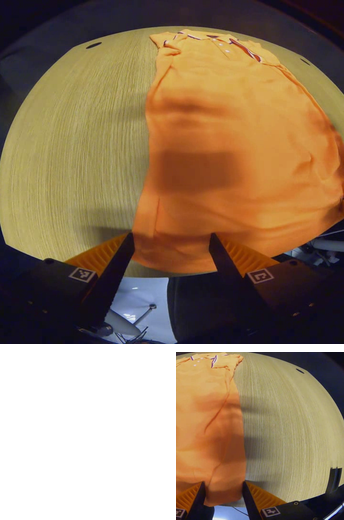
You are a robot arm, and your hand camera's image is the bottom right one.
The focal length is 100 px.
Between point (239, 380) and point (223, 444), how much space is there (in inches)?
7.60

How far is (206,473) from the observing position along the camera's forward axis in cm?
11.8

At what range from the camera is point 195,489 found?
3.62 inches

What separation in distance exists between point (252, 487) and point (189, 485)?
0.305ft

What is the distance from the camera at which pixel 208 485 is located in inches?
4.46

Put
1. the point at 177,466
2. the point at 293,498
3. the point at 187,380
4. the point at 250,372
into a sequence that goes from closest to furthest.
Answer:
the point at 177,466 → the point at 293,498 → the point at 187,380 → the point at 250,372

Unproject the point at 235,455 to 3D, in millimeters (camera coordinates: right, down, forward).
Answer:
(-35, 31, 140)

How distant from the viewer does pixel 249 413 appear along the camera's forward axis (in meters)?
0.180

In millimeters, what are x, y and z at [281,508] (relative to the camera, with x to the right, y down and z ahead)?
(29, 72, 71)

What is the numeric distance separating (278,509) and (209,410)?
0.607ft

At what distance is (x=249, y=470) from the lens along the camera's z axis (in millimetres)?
141

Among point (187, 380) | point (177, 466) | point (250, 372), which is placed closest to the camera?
point (177, 466)

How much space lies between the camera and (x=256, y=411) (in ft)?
0.608

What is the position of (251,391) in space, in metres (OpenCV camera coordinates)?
(-0.011, -0.111, 0.207)

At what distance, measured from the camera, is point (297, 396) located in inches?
10.12

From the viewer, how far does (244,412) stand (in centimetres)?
17.7

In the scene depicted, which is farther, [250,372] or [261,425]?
[250,372]

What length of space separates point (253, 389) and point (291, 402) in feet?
0.315

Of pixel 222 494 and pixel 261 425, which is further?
pixel 261 425

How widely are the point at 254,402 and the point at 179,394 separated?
0.160m

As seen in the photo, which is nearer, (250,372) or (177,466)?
(177,466)

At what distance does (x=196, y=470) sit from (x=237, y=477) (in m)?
0.061

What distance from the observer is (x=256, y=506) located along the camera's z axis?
0.081m
